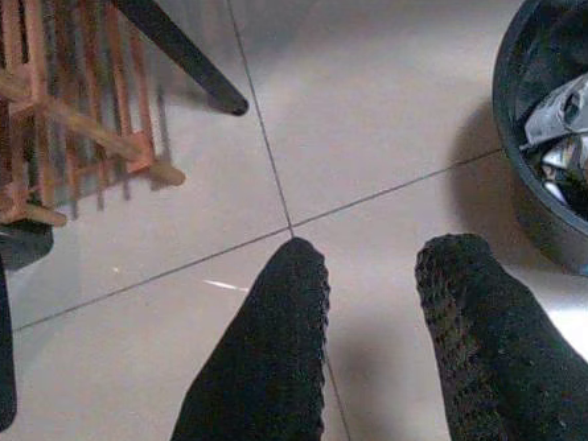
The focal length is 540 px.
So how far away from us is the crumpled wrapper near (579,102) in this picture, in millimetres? 501 millimetres.
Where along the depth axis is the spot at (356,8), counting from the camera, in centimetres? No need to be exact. 71 centimetres.
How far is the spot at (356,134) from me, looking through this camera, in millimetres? 675 millimetres.
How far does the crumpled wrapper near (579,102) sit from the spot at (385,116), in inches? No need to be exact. 9 inches.
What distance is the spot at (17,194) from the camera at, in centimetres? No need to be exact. 70 centimetres.
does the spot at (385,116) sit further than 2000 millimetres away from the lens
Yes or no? No.
